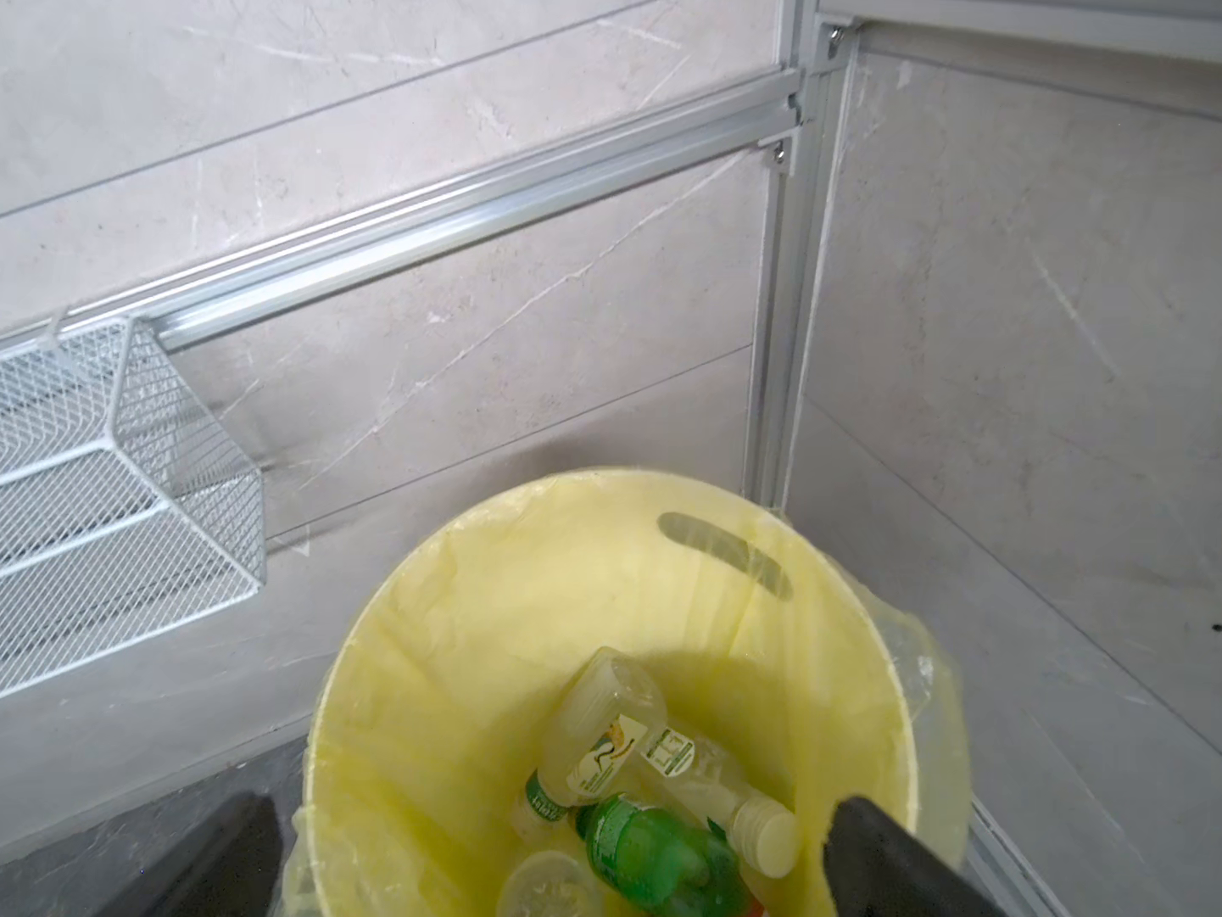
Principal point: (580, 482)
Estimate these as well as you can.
Prompt: x, y, z in inches of the bottle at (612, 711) relative to the camera (x right, y down, z forward)?
Response: (1.8, 6.0, 16.9)

